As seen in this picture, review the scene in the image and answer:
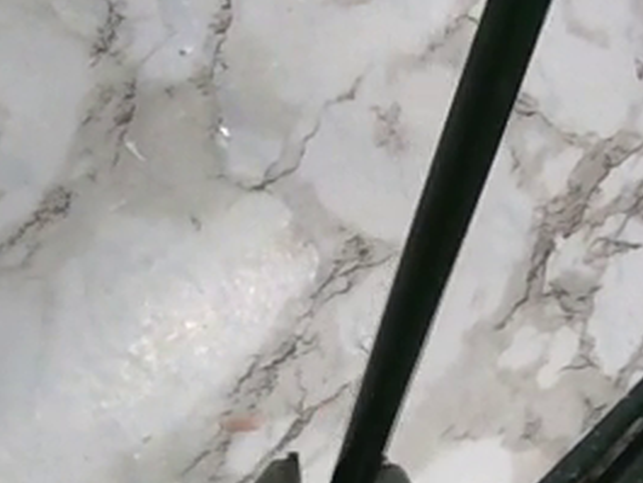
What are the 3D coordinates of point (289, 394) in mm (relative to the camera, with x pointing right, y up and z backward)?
(-10, -47, -288)

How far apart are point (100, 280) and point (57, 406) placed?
3.5 cm

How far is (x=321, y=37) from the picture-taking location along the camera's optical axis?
30.1 centimetres

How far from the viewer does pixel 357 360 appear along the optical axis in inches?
11.87

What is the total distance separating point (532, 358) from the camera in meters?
0.344

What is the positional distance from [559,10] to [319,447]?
185mm

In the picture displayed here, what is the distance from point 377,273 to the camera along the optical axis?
0.307m

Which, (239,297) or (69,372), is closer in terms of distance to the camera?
(69,372)

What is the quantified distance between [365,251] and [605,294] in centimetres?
11.6

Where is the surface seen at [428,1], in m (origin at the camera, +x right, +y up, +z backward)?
(0.036, 0.078, -0.324)

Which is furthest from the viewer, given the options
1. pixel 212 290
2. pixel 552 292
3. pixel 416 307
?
pixel 552 292

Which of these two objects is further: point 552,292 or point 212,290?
point 552,292

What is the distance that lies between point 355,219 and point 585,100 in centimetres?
11.7

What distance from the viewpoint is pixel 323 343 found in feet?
0.970

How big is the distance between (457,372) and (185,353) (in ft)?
0.334

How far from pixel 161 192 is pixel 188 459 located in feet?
0.247

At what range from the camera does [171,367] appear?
0.877 feet

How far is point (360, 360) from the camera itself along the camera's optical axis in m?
0.302

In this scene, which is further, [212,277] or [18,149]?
[212,277]

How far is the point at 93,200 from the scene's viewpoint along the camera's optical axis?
25.9 cm

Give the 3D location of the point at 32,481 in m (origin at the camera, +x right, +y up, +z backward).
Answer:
(-0.075, -0.062, -0.245)

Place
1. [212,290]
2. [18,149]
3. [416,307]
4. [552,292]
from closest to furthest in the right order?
[416,307]
[18,149]
[212,290]
[552,292]

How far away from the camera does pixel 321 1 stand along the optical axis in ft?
0.990
